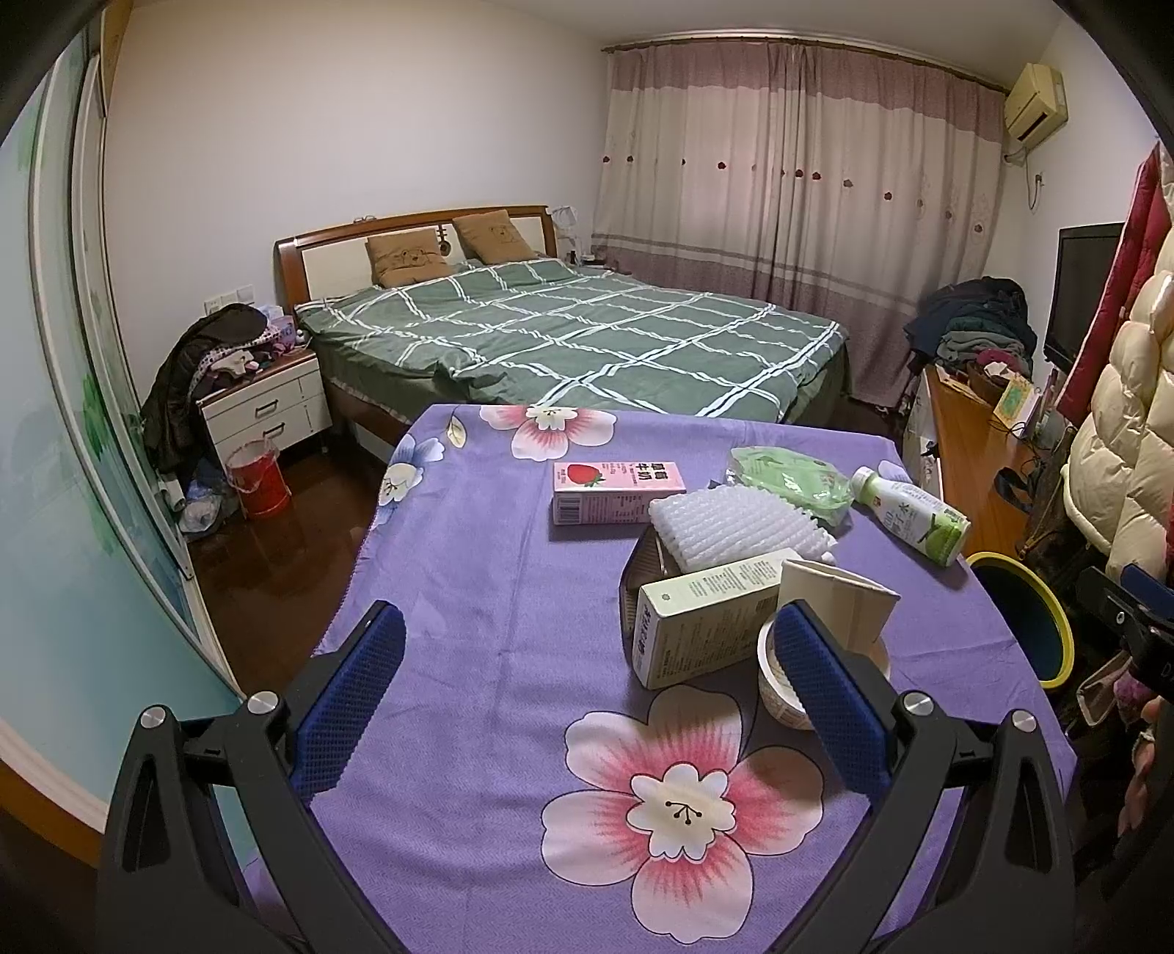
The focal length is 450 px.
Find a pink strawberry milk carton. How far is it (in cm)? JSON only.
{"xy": [617, 494], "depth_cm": 40.2}
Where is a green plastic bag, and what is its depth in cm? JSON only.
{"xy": [793, 481], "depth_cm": 43.6}
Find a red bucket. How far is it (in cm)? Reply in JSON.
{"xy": [256, 481], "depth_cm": 140.3}
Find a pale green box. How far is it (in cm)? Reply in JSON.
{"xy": [709, 632], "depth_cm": 26.1}
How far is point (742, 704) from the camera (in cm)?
26.5
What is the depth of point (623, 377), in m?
1.161
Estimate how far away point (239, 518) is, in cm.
148.9
